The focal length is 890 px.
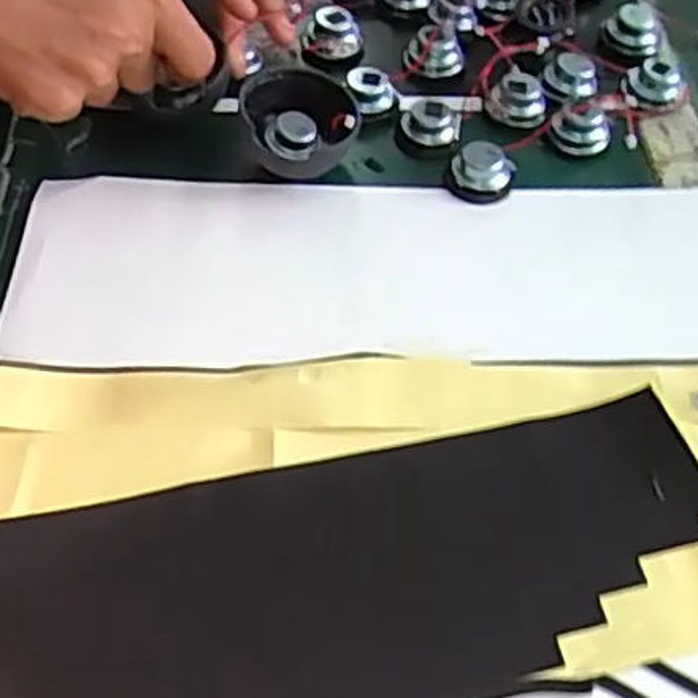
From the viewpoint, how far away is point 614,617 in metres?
0.321

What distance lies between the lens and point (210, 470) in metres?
0.358

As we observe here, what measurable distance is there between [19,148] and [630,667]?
0.394m

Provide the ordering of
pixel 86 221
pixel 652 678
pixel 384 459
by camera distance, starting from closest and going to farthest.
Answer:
pixel 652 678 < pixel 384 459 < pixel 86 221

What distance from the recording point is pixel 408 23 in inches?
22.28

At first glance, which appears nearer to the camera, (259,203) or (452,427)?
(452,427)

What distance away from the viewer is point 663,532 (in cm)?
33.9

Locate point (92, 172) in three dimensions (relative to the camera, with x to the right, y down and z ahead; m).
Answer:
(-0.133, -0.092, 0.466)

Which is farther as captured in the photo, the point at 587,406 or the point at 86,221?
the point at 86,221

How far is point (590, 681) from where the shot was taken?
1.019 ft

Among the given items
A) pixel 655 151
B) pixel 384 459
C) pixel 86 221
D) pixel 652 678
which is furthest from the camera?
pixel 655 151

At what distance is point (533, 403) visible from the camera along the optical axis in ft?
1.265

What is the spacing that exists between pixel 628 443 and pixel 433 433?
0.081 meters

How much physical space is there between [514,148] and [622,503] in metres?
0.220

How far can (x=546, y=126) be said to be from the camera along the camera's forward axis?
1.618 ft

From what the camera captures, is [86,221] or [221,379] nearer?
[221,379]

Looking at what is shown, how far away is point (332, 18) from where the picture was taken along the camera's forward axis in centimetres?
53.0

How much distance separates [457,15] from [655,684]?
0.404 m

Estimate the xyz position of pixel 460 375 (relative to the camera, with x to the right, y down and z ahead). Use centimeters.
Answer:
(5.0, 1.2, 39.3)

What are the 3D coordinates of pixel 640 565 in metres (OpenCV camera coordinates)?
(0.110, 0.082, 0.332)

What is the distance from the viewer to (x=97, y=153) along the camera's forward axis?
0.480 m

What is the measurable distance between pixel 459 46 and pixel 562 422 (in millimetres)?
261

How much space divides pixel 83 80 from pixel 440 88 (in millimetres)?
208
